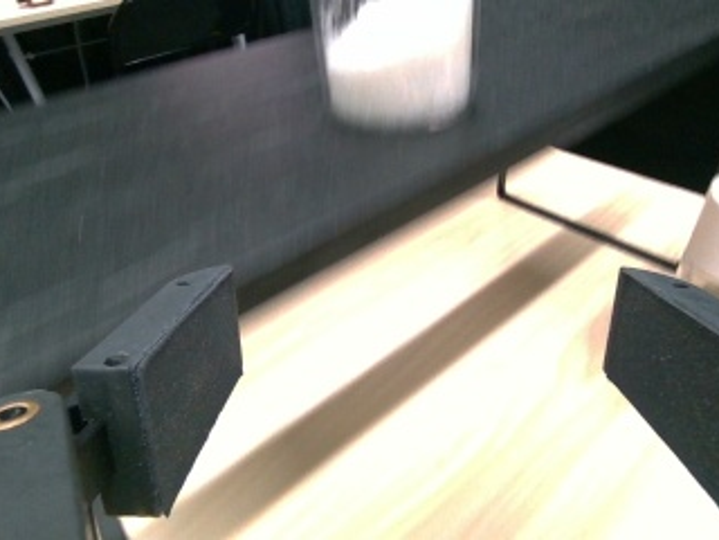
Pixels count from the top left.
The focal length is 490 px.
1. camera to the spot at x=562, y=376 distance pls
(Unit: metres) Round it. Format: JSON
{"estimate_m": 0.34}
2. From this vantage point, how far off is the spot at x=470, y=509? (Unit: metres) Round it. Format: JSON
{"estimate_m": 0.27}
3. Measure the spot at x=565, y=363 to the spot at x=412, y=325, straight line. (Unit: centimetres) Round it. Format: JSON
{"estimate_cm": 12}
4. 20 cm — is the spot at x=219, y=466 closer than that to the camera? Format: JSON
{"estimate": false}
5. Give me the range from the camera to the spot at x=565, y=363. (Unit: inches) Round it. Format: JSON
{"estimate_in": 14}
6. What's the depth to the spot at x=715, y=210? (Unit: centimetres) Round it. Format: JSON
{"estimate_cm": 28}
